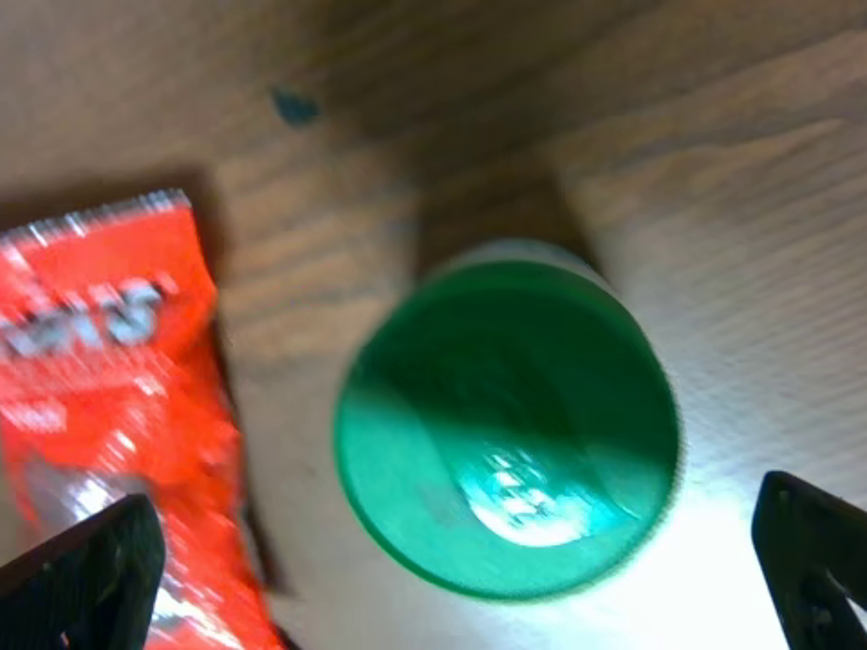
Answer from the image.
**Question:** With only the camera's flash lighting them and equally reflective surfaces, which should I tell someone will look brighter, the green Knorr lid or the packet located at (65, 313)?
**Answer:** The green Knorr lid

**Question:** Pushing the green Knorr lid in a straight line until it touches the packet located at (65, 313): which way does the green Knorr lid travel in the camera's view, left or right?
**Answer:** Left

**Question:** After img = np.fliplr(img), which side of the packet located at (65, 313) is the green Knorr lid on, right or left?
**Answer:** Left

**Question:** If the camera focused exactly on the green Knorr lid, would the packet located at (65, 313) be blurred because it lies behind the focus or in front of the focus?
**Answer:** Behind the focus

